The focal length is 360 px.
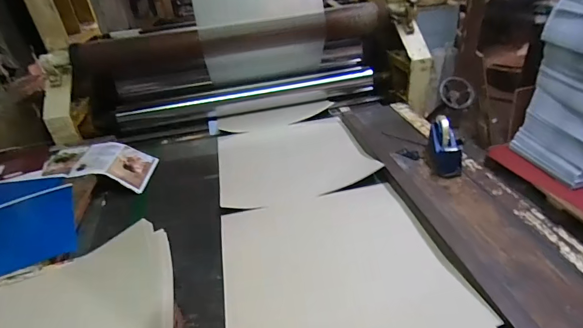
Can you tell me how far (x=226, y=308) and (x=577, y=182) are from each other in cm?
202.7

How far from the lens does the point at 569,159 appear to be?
1.943m

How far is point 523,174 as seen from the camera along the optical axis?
2154mm

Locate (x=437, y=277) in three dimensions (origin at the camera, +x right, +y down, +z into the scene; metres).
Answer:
(0.274, 0.214, 0.676)

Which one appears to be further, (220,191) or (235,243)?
(220,191)

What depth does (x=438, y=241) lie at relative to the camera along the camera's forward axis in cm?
73.5

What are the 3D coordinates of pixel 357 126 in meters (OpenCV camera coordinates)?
(0.217, -0.125, 1.182)

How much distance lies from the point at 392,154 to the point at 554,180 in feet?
4.970

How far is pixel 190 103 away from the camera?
4.855 ft

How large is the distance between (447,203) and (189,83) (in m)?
1.038

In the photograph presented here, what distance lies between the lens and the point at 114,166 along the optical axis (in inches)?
41.54

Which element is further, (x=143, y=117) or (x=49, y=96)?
(x=143, y=117)

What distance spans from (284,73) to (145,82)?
0.536m

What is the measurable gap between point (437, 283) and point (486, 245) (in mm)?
164

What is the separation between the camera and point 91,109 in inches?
51.47

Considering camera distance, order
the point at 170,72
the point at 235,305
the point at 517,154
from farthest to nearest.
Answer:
1. the point at 517,154
2. the point at 170,72
3. the point at 235,305

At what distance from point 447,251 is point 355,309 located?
0.215 metres

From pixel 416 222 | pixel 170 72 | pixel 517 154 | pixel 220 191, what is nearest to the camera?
pixel 416 222

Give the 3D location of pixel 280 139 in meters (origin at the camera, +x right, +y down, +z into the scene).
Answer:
(-0.038, -0.088, 1.267)

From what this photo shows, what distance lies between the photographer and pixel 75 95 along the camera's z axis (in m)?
1.234

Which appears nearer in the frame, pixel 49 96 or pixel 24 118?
pixel 49 96

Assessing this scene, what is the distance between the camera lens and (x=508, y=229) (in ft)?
2.601

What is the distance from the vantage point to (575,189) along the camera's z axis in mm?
1939
